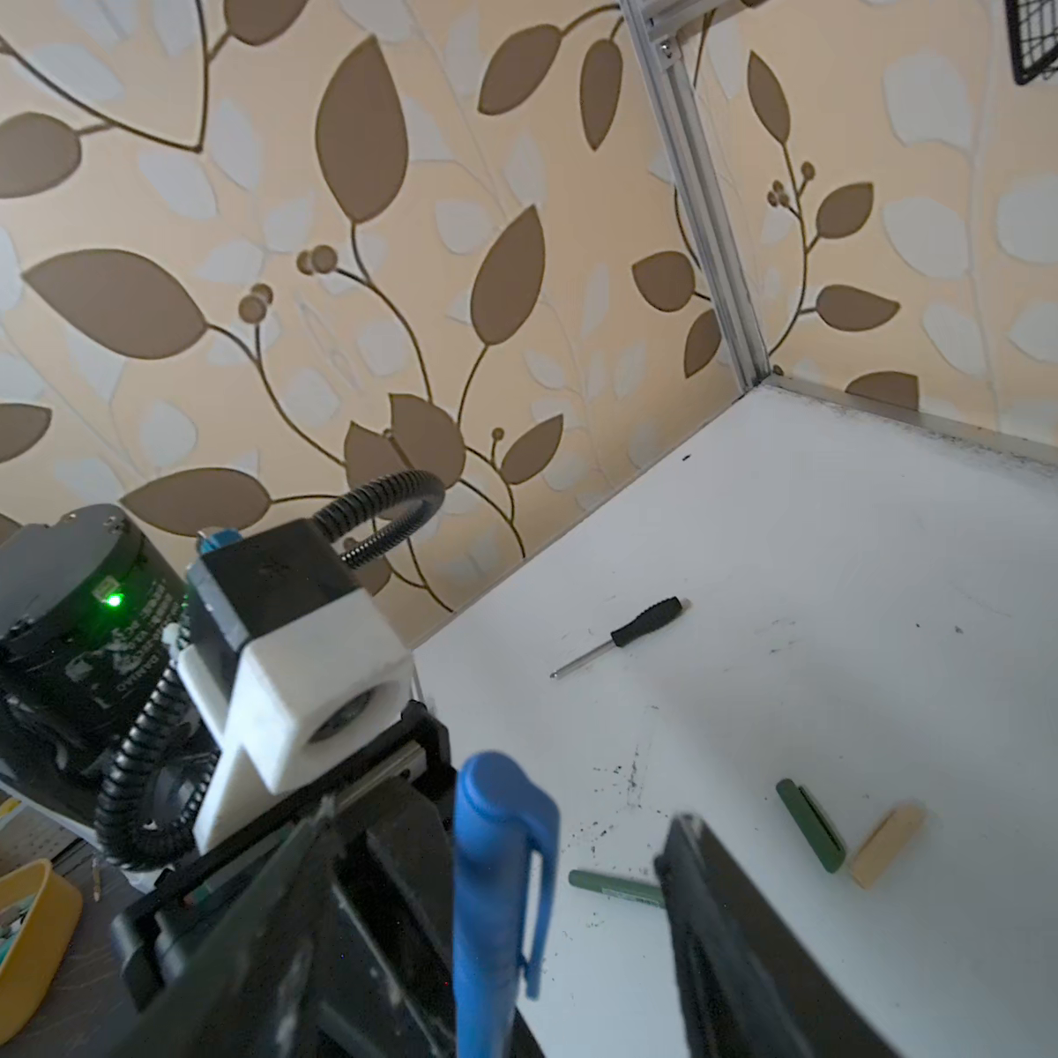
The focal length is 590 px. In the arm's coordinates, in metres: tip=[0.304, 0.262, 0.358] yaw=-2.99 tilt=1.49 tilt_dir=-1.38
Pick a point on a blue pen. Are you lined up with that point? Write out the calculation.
Blue pen: pixel (504, 813)
Going straight down, the gripper lands at: (492, 851)
Error right in the picture ~ 0.006 m
Error up in the picture ~ -0.001 m
Picture right, in the arm's axes = (cos(yaw), sin(yaw)) = (cos(-2.99), sin(-2.99)) = (-0.989, -0.151)
Picture up, in the arm's axes = (-sin(yaw), cos(yaw)) = (0.151, -0.989)
Move = error right * picture right + error up * picture up = 0.006 * (-0.989, -0.151) + (-0.001) * (0.151, -0.989) = (-0.006, 0.000) m
New position = tip + move = (0.304, 0.262) + (-0.006, 0.000) = (0.298, 0.262) m
Length of the move = sqrt((-0.006)**2 + 0.000**2) = 0.006 m
Lined up (within 0.02 m)? 0.006 < 0.02, so yes
